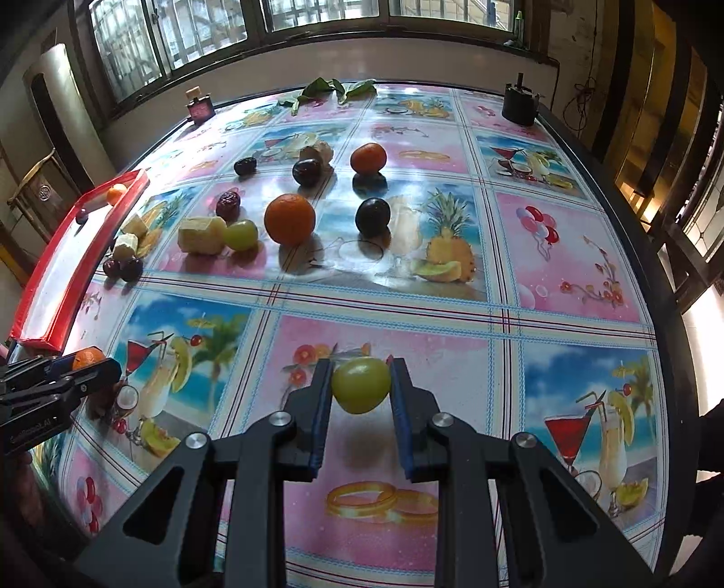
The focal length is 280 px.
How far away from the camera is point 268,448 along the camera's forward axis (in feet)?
0.213

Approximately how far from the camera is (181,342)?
0.533ft

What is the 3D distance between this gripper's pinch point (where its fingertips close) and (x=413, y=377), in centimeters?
3.0

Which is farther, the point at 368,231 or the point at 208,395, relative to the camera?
the point at 368,231

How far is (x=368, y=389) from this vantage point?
4.26 inches

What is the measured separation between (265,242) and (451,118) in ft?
1.060

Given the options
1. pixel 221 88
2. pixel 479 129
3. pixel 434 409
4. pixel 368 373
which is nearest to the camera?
pixel 434 409

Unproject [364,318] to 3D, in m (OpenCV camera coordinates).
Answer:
(0.003, 0.012, 0.162)

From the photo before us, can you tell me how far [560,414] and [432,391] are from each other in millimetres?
79

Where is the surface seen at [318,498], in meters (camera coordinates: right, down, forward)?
(-0.019, 0.095, 0.106)

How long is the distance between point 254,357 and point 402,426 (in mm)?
106

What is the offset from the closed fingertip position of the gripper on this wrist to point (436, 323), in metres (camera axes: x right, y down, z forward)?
(0.044, -0.022, 0.027)

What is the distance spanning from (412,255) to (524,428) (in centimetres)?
13.0

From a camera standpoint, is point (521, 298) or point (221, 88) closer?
point (521, 298)

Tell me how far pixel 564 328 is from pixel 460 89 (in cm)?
51.6

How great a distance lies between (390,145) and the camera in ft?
0.916

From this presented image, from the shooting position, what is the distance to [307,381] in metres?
0.144

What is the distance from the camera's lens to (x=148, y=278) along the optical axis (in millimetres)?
201

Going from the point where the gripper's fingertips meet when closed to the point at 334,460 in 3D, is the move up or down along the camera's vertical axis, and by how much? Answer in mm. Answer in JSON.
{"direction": "down", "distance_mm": 42}

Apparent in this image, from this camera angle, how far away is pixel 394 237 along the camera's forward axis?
197 millimetres

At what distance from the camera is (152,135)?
1.150m

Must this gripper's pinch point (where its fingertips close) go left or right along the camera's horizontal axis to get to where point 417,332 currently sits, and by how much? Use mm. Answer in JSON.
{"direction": "right", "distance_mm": 32}

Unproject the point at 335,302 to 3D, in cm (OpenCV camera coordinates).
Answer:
(-1.4, 0.3, 17.0)

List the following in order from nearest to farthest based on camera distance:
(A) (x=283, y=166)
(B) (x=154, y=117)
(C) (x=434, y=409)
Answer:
(C) (x=434, y=409) → (A) (x=283, y=166) → (B) (x=154, y=117)

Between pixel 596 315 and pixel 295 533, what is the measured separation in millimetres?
228

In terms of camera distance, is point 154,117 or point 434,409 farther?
point 154,117

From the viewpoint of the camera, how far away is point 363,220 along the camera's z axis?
0.621 feet
